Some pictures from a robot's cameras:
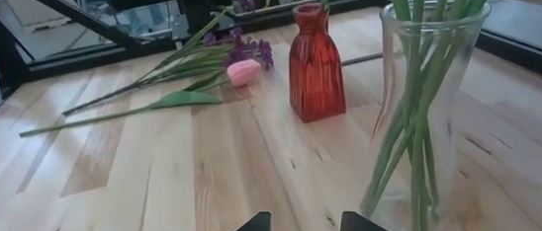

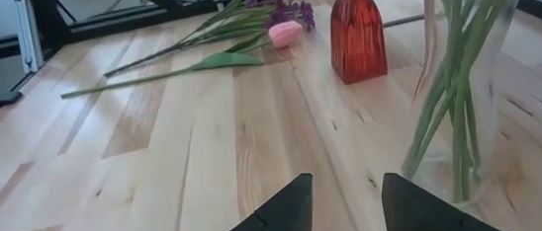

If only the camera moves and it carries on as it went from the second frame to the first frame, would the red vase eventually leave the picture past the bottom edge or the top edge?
the bottom edge

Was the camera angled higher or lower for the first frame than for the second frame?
higher

